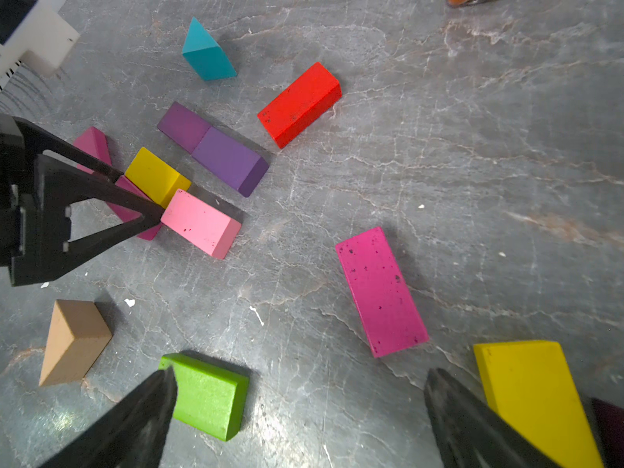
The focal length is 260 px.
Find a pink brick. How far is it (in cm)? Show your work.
Location: (392, 322)
Endpoints: (354, 300), (405, 283)
Size in pixels = sqrt((405 - 354)**2 + (300 - 283)**2) = 54 px
True size ~ 2.8 cm
Distance from the camera = focal length * true size / size in pixels = 260 * 2.8 / 54 = 13.5 cm
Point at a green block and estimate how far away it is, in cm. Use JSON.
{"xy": [210, 402], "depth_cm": 15.6}
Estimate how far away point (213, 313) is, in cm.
18.7
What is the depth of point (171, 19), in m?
0.309
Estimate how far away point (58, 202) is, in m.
0.146
